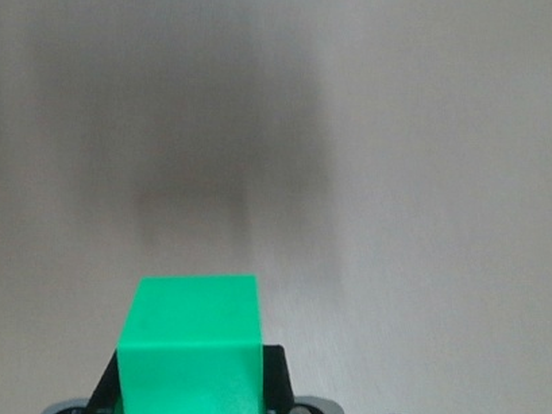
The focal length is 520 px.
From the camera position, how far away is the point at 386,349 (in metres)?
0.26

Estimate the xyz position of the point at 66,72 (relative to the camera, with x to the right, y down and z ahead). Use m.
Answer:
(-0.100, -0.065, 0.240)

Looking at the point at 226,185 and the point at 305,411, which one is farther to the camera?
the point at 226,185

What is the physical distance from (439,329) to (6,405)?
0.21 m

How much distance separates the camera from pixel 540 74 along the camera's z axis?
25.1 centimetres

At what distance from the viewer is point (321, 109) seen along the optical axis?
247mm

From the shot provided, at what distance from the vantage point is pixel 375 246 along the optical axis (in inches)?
9.93

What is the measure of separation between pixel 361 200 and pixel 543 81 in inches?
4.01

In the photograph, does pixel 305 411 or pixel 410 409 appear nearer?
pixel 305 411

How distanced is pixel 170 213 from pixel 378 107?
0.11 meters

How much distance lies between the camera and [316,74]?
0.808ft

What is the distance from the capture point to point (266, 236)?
250 millimetres

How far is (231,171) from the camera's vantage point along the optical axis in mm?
247

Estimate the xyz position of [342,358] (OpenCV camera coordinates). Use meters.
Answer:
(0.031, 0.072, 0.255)

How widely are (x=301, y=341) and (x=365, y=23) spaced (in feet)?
0.50

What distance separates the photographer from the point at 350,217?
0.25m

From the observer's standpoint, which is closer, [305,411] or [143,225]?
[305,411]

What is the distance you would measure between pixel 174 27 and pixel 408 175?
13.1 centimetres

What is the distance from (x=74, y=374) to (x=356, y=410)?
0.14 meters

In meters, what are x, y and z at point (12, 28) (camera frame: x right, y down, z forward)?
(-0.127, -0.086, 0.238)

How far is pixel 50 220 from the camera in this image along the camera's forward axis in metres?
0.24
